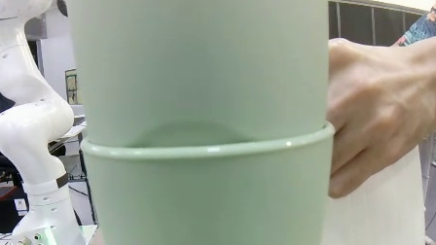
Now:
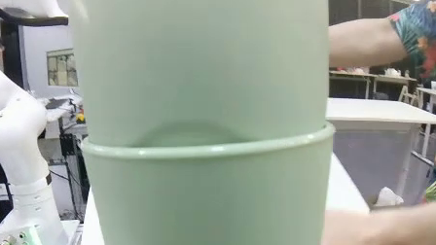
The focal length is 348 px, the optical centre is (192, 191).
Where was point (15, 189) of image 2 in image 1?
[28, 188]
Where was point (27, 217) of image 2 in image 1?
[43, 218]
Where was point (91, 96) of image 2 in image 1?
on the gripper
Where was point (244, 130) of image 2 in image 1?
moved
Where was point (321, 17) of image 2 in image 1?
on the gripper
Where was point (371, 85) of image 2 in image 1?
hidden
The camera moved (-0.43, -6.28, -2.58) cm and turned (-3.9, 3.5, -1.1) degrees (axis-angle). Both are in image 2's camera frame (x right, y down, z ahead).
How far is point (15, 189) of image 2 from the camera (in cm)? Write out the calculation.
Same point in image 1: (28, 188)
Lens distortion: too large to triangulate
Depth by eye ≈ 80.6 cm
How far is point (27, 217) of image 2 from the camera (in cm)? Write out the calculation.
Same point in image 1: (43, 218)
Lens distortion: too large to triangulate
Depth by eye ≈ 83.2 cm
